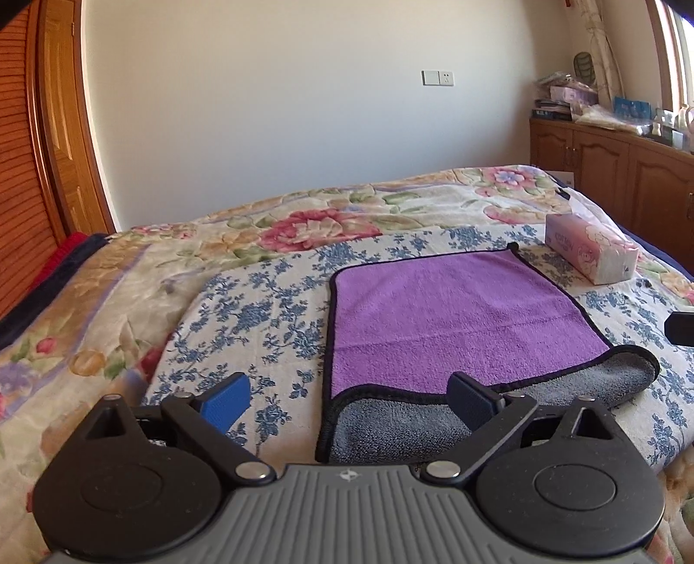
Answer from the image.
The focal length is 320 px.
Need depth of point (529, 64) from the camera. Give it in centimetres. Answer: 131.6
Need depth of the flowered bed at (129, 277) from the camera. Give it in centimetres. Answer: 56.7
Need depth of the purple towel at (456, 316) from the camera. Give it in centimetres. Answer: 33.7
